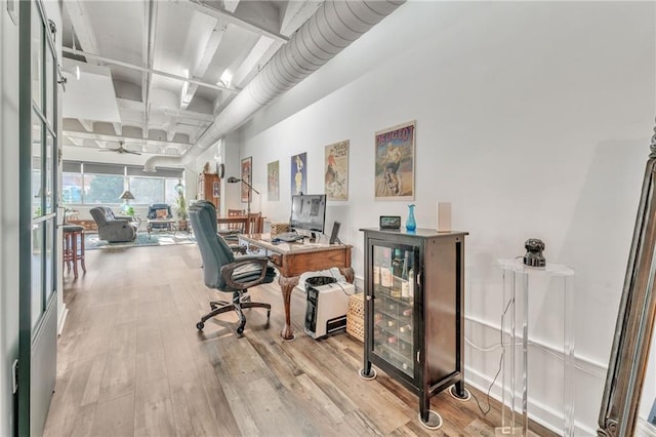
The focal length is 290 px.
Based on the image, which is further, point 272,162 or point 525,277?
point 272,162

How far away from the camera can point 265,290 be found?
3.88 m

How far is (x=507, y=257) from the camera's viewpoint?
167cm

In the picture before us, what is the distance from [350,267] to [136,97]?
16.5 ft

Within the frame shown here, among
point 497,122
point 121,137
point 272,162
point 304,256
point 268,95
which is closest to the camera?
point 497,122

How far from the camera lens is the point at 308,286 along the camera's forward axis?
2.62 meters

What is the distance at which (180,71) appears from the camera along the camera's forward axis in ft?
13.6

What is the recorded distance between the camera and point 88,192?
10164 mm

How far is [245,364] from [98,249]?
644 centimetres

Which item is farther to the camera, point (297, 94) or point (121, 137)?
point (121, 137)

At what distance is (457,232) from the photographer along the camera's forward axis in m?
1.74

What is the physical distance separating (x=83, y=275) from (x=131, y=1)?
3.87m

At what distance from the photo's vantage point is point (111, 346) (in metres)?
2.32

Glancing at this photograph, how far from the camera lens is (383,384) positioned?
1.88 metres

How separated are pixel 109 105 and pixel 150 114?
125 cm

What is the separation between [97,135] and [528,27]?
31.1ft

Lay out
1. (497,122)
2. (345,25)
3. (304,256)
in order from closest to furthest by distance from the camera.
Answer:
(497,122) < (345,25) < (304,256)

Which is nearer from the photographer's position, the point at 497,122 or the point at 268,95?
the point at 497,122

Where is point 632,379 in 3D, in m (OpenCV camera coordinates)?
(1.11, 0.58, 1.04)

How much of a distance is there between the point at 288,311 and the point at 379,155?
1.58 meters

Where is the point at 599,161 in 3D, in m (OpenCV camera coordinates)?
(1.27, -0.27, 1.34)

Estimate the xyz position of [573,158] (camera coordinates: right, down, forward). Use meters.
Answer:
(1.22, -0.30, 1.42)

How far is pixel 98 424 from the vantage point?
1512 mm
